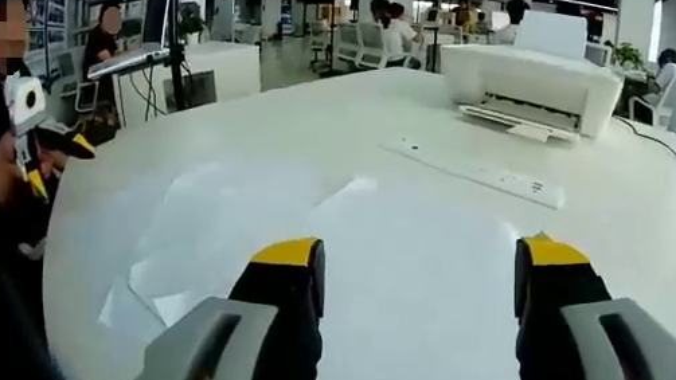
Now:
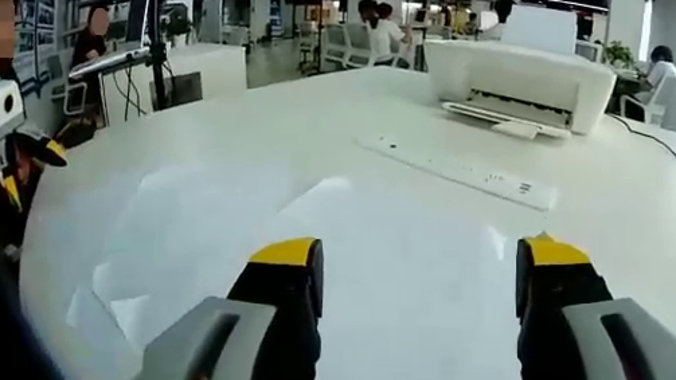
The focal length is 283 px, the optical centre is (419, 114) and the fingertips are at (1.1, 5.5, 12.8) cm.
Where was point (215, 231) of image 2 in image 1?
[247, 228]
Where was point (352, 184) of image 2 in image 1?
[378, 184]
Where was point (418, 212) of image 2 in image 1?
[439, 210]
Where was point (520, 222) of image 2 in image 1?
[532, 220]
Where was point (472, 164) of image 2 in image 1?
[488, 165]
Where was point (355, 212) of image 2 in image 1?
[381, 210]
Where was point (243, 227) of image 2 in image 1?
[275, 224]
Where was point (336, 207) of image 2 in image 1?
[363, 205]
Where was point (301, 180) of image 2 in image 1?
[328, 180]
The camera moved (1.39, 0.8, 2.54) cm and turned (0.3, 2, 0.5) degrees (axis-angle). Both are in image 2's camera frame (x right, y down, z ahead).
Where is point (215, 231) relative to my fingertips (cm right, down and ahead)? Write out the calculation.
Match in image 1: (247, 228)
Lens distortion: too large to triangulate
Depth ≈ 19.8 cm
Right of the camera ≈ -19.1 cm
Down from the camera ≈ 11.0 cm
From the fingertips = (right, down, depth) - fingertips = (-19.1, 11.0, 19.8) - (1.1, 5.5, 12.8) = (-20.2, 5.5, 7.0) cm
Between the fingers? no
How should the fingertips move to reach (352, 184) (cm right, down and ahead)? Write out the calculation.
Match in image 1: (378, 184)
Lens distortion: too large to triangulate
Depth ≈ 31.3 cm
Right of the camera ≈ -7.6 cm
Down from the camera ≈ 8.1 cm
From the fingertips = (right, down, depth) - fingertips = (-7.6, 8.1, 31.3) - (1.1, 5.5, 12.8) = (-8.7, 2.6, 18.5) cm
Between the fingers? no
